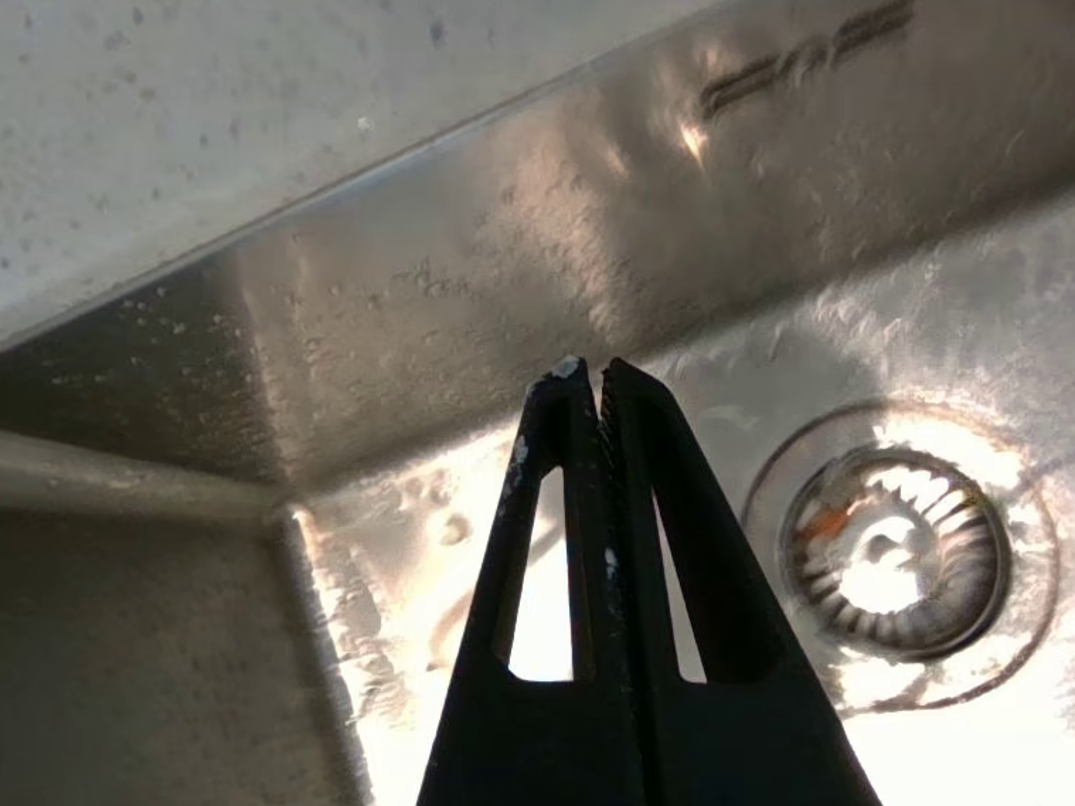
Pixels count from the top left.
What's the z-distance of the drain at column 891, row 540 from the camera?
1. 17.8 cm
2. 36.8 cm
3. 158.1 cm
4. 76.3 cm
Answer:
2. 36.8 cm
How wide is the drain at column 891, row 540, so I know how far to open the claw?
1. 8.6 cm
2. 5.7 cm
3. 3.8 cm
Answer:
1. 8.6 cm
